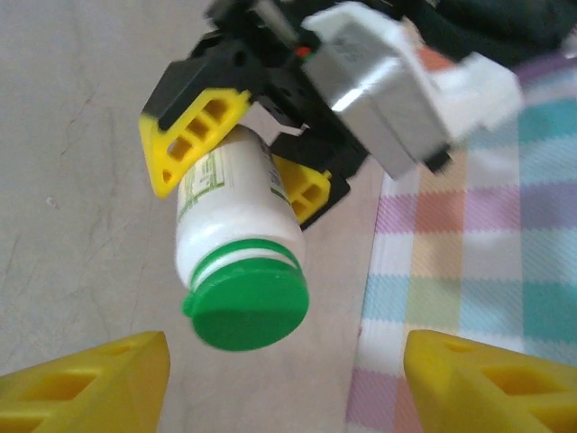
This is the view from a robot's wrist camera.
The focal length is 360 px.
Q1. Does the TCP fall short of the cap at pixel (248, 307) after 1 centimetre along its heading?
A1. yes

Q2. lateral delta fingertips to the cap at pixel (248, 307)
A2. left by 1.3 centimetres

